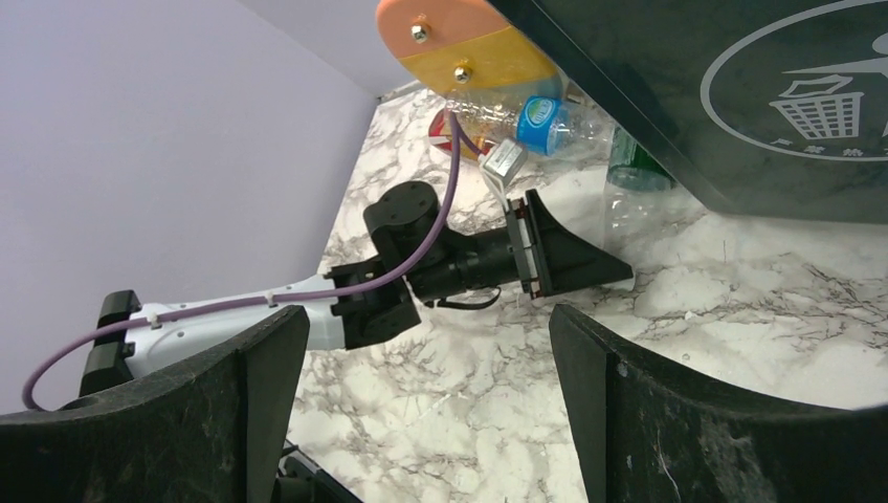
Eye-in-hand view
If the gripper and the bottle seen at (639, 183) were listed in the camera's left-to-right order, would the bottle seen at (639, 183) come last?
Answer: yes
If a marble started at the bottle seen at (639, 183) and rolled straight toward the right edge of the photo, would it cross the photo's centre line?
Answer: no
